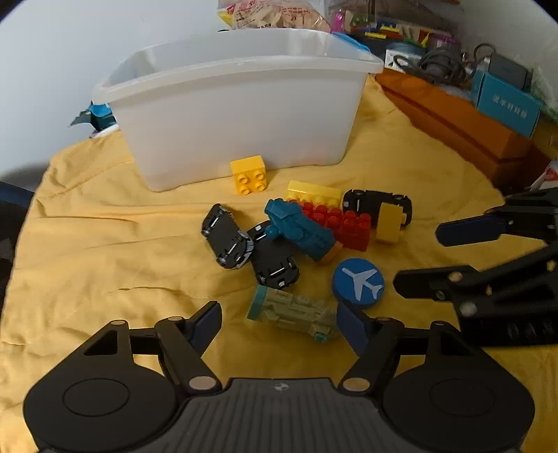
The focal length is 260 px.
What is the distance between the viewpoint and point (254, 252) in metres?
0.197

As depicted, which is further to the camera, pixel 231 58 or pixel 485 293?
pixel 231 58

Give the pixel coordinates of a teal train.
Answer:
(300, 230)

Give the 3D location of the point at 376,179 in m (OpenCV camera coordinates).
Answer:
(0.109, -0.076, 0.269)

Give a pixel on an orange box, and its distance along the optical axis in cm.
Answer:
(453, 118), 30.5 cm

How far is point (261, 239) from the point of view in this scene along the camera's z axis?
0.201 meters

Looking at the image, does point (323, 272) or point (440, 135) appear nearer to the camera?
point (323, 272)

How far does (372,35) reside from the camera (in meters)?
0.393

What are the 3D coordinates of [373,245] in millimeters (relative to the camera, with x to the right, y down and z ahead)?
(81, -2, 212)

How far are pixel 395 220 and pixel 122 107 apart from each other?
10.08 inches

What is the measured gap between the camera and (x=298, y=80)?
0.195 meters

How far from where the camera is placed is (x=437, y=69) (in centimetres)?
29.0

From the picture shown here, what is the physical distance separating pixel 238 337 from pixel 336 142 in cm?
23.0

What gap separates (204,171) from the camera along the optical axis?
26.6 cm

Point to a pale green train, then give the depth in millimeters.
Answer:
(293, 312), 156 millimeters

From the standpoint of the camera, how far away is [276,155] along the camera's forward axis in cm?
27.1

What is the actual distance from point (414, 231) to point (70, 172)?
45.5 centimetres

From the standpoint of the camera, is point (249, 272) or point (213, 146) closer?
point (249, 272)

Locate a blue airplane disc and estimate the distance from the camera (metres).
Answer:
(358, 281), 0.183 metres

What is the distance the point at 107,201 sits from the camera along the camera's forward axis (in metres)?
0.249

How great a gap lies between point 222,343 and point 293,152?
0.686 feet

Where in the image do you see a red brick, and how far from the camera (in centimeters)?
(338,223), 20.3 centimeters

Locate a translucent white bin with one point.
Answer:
[237, 105]
